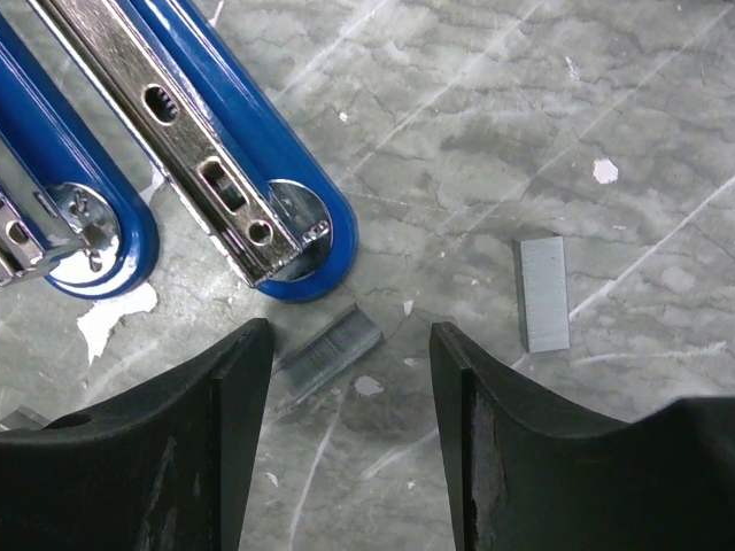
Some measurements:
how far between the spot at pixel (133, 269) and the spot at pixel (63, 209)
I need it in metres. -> Looks like 0.024 metres.
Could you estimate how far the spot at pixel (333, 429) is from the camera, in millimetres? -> The camera is 161 millimetres from the spot at pixel (333, 429).
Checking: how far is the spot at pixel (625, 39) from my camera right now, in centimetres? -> It's about 13.3 centimetres away.
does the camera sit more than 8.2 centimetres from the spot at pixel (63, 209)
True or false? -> True
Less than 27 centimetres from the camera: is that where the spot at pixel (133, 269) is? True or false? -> True
